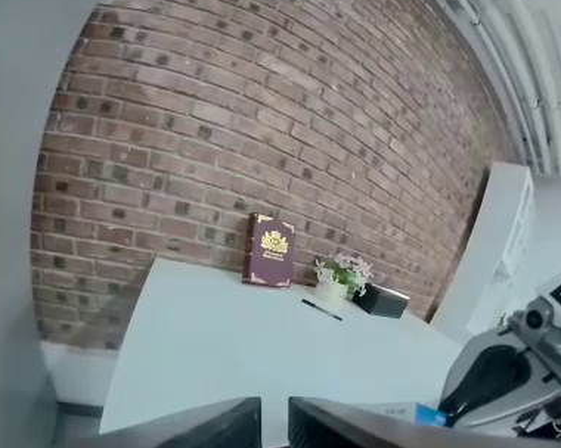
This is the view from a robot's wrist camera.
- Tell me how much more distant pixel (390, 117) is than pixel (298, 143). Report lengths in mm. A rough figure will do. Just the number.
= 137
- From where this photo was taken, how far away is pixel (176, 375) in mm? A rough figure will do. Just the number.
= 225
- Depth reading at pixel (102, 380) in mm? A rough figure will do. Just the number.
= 542
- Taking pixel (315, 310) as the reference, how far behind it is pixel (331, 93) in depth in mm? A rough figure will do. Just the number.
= 155
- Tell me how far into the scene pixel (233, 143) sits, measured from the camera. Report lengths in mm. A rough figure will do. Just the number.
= 680
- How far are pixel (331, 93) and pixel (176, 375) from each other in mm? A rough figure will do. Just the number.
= 919
